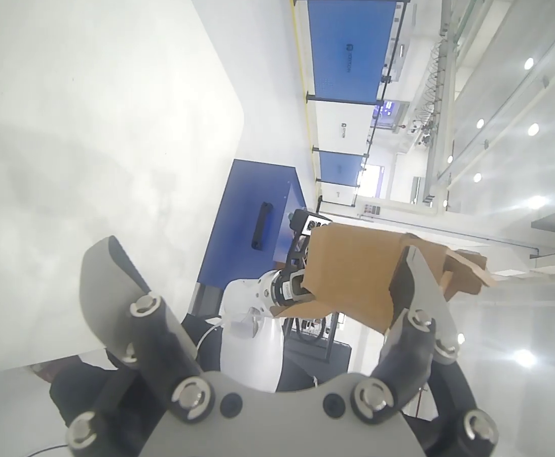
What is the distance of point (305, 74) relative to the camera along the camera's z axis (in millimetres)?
3500

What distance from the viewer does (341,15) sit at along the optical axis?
2.600 meters

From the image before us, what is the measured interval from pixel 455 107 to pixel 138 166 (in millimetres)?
7273

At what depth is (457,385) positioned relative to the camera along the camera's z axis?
2.73 inches

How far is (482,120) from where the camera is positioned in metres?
4.637

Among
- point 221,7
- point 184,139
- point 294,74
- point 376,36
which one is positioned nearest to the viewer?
point 184,139

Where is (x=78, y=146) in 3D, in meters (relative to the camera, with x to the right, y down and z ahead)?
(-0.241, -0.100, 0.294)

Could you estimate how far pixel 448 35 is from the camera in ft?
14.726

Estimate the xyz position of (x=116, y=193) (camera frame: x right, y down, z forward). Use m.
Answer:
(-0.235, -0.051, 0.357)

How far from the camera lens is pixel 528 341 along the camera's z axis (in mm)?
4134

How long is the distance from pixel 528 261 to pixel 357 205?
3.962 m

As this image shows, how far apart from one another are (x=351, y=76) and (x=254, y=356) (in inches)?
149.62

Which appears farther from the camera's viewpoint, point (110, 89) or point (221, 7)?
point (221, 7)

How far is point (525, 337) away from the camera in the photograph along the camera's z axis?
4.223m

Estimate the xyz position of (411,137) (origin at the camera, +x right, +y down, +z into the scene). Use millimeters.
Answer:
(3420, -2314, 6075)

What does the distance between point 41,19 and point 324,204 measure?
273.39 inches

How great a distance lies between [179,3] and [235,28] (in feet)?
5.744

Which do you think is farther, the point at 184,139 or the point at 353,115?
the point at 353,115

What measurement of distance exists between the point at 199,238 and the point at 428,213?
641.9cm

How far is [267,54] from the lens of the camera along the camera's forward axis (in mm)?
2321

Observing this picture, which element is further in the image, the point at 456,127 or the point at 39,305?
the point at 456,127

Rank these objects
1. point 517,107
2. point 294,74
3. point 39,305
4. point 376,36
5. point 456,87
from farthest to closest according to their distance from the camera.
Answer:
1. point 456,87
2. point 517,107
3. point 294,74
4. point 376,36
5. point 39,305

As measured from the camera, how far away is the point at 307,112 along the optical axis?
407.6 cm
